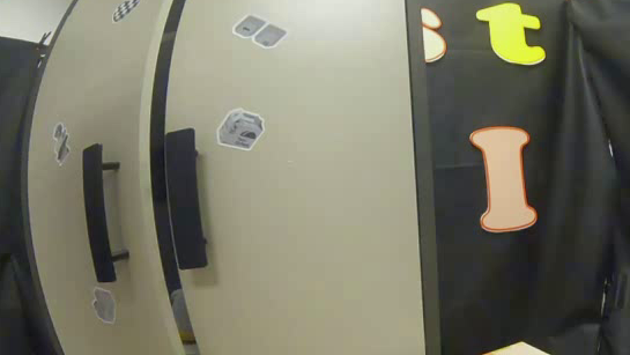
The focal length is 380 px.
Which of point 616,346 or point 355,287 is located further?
point 616,346

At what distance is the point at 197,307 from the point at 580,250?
917mm

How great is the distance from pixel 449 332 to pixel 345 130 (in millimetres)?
710

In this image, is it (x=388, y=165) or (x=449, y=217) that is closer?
(x=388, y=165)

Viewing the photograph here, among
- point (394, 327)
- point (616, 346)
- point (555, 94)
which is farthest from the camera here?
point (555, 94)

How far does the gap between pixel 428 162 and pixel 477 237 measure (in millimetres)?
571

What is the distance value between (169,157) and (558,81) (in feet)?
3.346

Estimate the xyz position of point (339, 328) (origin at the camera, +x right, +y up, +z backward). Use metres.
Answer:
(0.019, -0.164, -0.326)

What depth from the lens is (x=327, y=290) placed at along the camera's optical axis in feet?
1.076

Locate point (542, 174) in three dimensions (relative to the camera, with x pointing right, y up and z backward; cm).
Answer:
(57.8, 4.1, -82.8)

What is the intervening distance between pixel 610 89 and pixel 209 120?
967mm

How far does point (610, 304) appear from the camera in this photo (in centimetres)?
68.2

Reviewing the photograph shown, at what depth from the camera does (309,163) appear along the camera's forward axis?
335mm

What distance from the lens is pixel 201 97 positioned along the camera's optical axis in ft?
1.099

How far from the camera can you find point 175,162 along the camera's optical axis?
0.304 metres

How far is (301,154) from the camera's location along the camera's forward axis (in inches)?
13.19

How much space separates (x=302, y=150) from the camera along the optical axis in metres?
0.335

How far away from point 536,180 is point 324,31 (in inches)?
29.66

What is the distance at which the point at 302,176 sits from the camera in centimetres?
33.4

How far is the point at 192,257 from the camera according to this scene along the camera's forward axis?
0.300m

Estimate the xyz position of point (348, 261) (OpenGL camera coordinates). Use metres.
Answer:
(0.030, -0.088, -0.330)

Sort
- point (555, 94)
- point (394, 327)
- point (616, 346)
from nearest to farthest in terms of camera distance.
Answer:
point (394, 327)
point (616, 346)
point (555, 94)
